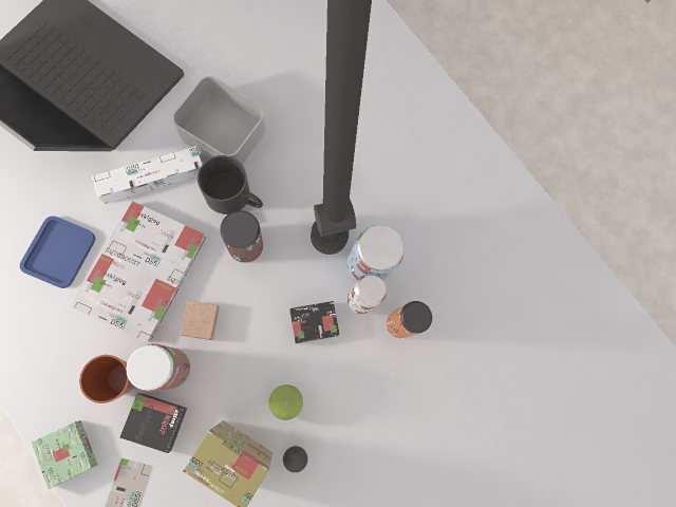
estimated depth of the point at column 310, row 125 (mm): 1063
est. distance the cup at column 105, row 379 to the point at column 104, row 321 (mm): 99
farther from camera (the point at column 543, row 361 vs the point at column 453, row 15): point at column 453, row 15
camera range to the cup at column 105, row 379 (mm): 907
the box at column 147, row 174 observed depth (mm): 970
